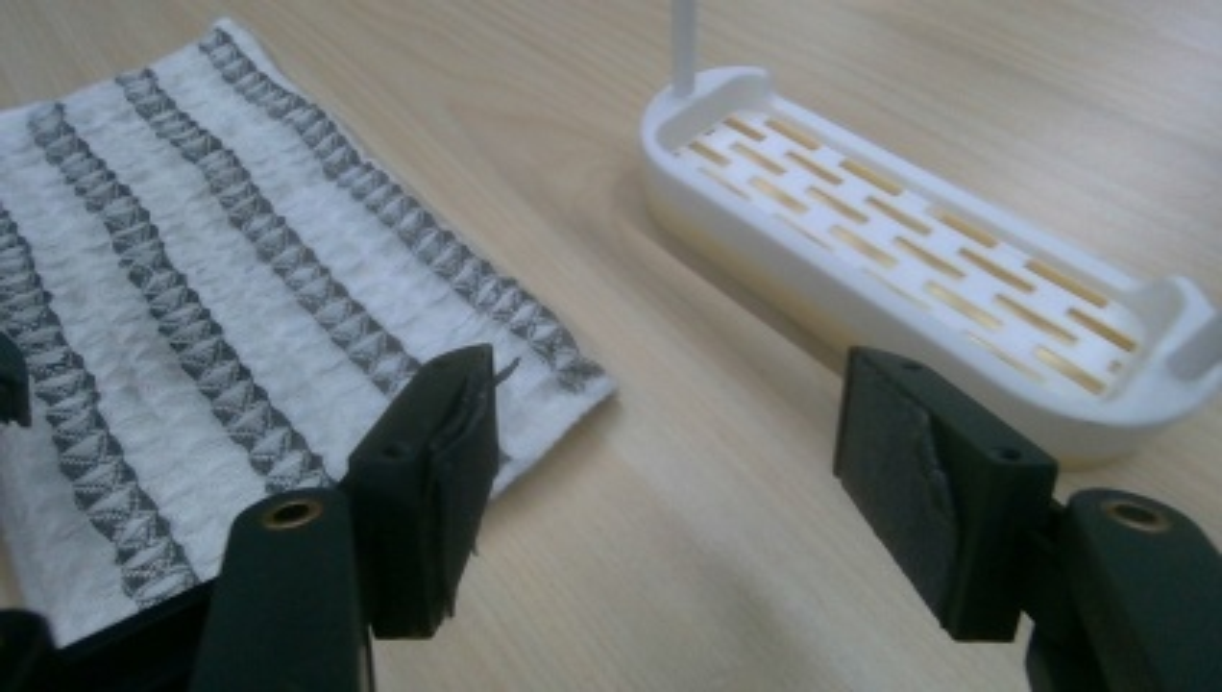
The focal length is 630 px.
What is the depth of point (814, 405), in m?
0.165
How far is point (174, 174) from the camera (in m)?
0.225
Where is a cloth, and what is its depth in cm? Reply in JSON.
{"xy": [217, 304], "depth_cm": 19.0}
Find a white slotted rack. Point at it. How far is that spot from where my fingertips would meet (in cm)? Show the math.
Where the fingertips would meet: at (659, 394), depth ≈ 11.2 cm
White slotted rack: at (923, 272), depth ≈ 17.5 cm
Ahead = object depth − fingertip depth = 17.5 − 11.2 = 6.3 cm
Right of the fingertips ≈ 8.0 cm
Down from the fingertips ≈ -3.0 cm
Straight-line distance = √(ahead² + right² + down²) = √(6.3² + 8.0² + (-3.0)²) = 10.6 cm
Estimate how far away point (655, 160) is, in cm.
18.9
